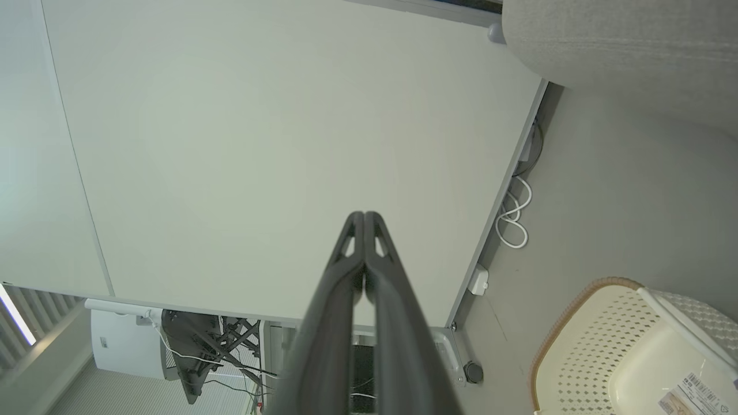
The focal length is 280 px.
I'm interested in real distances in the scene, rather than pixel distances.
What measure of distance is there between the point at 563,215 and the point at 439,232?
318 millimetres

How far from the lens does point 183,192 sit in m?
0.773

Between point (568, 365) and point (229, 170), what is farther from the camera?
point (229, 170)

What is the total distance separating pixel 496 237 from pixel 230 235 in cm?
83.8

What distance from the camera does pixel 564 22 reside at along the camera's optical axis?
24.2 cm

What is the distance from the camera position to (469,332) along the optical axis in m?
1.010

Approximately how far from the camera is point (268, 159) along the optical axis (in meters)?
0.736

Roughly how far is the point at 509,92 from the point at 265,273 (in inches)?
34.25

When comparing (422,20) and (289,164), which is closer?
(422,20)

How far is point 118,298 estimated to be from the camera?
3.110ft

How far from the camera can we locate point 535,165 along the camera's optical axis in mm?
764

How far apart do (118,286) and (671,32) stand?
133.4 cm

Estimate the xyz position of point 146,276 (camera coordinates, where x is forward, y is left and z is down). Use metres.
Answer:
(0.908, 0.729, 0.237)

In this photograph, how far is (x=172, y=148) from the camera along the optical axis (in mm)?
715

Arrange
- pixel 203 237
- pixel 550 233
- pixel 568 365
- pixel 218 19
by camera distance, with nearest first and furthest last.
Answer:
1. pixel 568 365
2. pixel 218 19
3. pixel 550 233
4. pixel 203 237

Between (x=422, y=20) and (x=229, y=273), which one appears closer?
(x=422, y=20)

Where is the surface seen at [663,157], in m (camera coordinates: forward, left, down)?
(0.440, -0.493, -0.080)

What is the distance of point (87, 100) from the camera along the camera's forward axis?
651 millimetres

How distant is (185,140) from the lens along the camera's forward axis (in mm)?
706

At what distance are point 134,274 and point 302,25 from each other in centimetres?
93.1

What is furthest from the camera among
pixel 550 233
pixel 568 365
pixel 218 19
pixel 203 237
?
pixel 203 237

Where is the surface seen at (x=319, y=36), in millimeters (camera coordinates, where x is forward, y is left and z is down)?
(610, 103, -372)

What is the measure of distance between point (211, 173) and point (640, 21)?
0.832 metres
